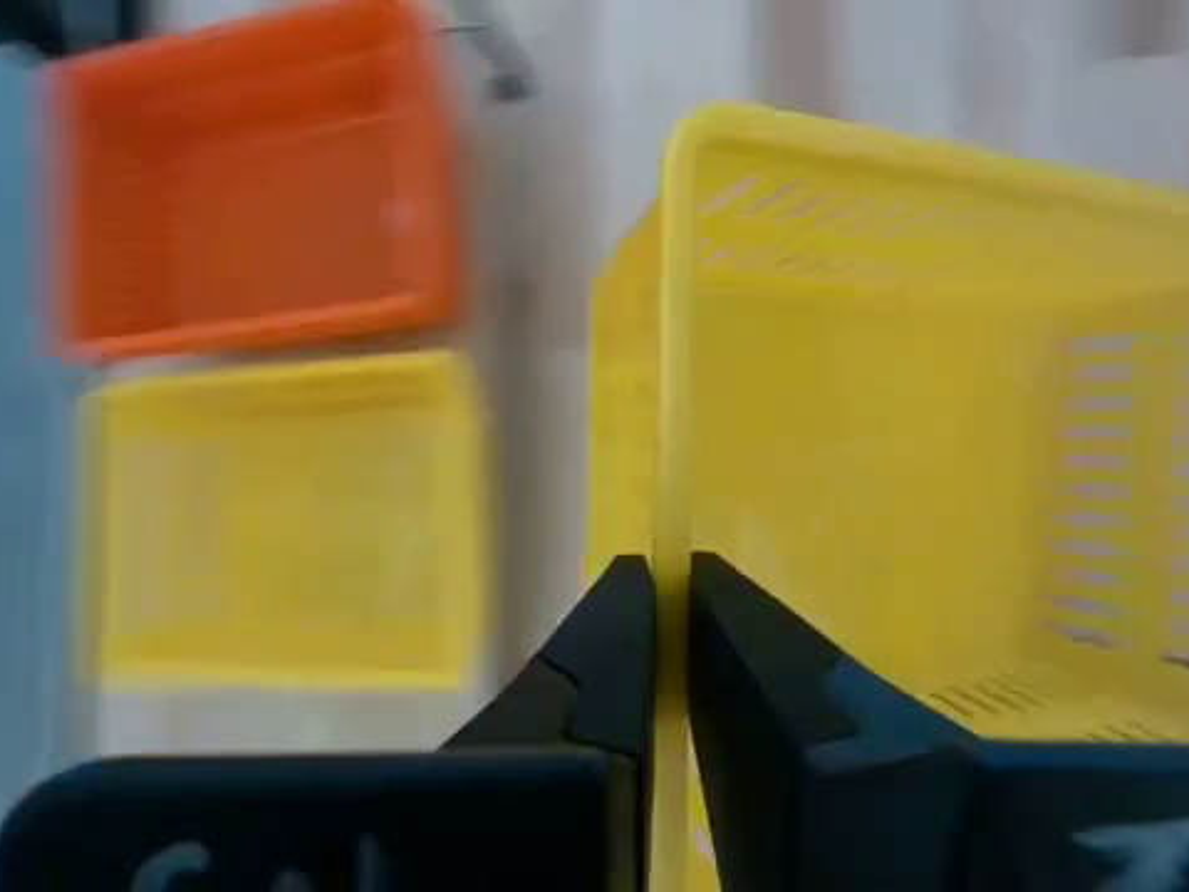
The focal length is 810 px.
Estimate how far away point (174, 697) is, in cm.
35.5
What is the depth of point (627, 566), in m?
0.102
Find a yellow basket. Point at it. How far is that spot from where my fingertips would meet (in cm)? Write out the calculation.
Where the fingertips would meet: pixel (659, 594), depth ≈ 11.0 cm
Yellow basket: pixel (288, 571), depth ≈ 34.3 cm
Forward = object depth − fingertip depth = 34.3 − 11.0 = 23.3 cm
Right of the fingertips ≈ -13.7 cm
Down from the fingertips ≈ 3.1 cm
Distance = √(forward² + right² + down²) = √(23.3² + (-13.7)² + 3.1²) = 27.2 cm
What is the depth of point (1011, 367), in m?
0.192
